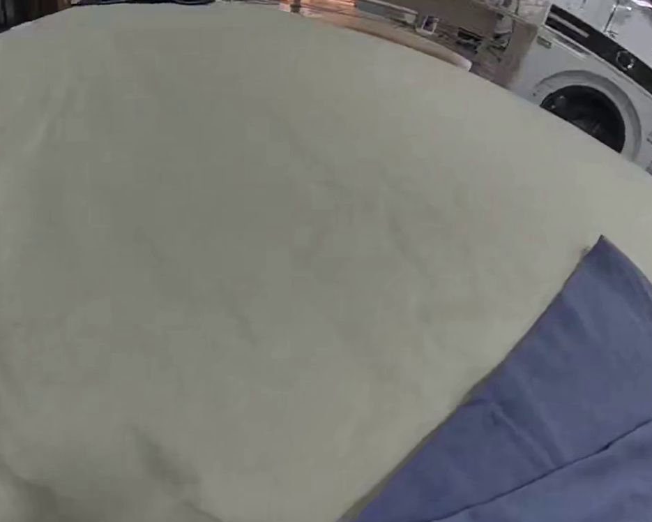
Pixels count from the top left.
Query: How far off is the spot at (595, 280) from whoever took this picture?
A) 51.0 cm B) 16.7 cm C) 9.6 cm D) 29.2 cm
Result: D)
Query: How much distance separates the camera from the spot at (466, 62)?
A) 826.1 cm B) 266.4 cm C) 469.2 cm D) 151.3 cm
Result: D)
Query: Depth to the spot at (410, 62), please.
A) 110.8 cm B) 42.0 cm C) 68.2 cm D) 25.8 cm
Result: C)
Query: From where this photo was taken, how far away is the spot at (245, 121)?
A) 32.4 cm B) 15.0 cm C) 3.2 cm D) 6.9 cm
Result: A)
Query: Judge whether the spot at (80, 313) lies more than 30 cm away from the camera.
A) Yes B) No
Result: B)
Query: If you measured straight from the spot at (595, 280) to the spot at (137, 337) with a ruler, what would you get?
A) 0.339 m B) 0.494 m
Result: A)
